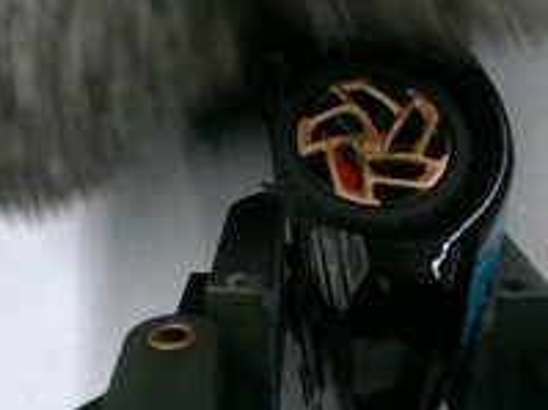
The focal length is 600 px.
### Check whether the distance from the camera to the toy car at (392, 224) exceeds 14 centimeters.
No.

### Check whether the distance from the camera to point (364, 315) exceeds 13 centimeters.
No.

### Check whether the distance from the camera to point (64, 342) exceeds 8 centimeters.
Yes.

### Check whether the distance from the camera to point (67, 348) exceeds 30 centimeters.
No.

### Check whether the distance from the camera to point (128, 191) exceeds 7 centimeters.
Yes.

